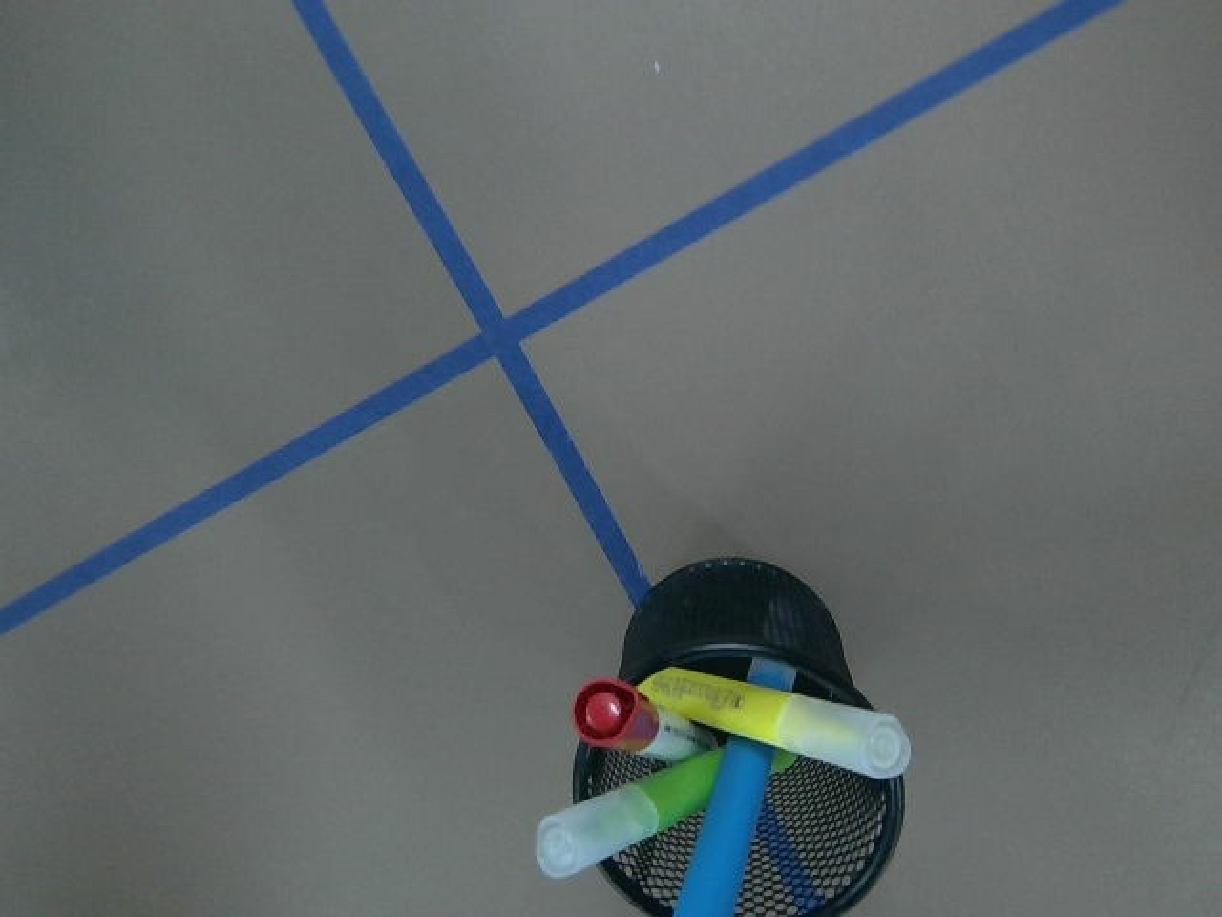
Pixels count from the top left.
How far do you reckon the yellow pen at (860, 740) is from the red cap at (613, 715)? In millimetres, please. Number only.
61
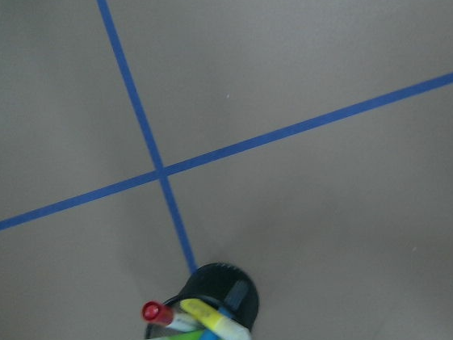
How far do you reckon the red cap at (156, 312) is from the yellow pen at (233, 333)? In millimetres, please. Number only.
60
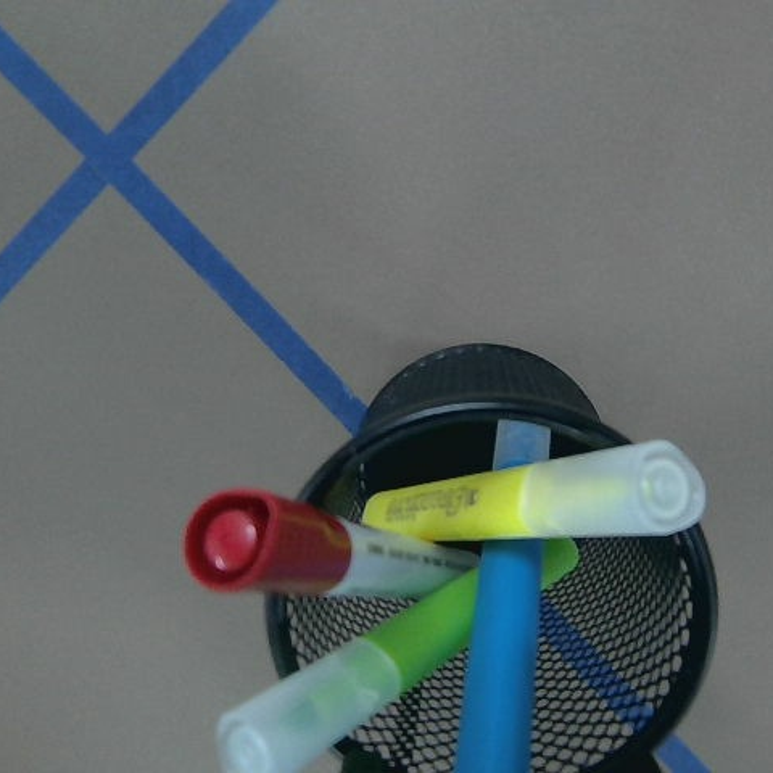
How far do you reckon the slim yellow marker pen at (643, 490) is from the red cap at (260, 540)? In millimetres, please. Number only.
63
